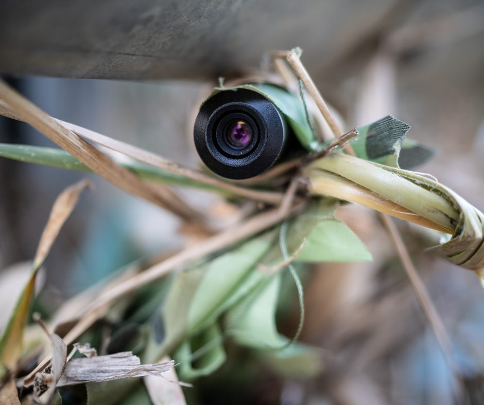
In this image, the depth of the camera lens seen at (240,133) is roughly 185 mm.
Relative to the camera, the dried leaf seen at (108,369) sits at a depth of 193 mm.
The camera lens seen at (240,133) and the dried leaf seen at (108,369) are 86 mm apart.
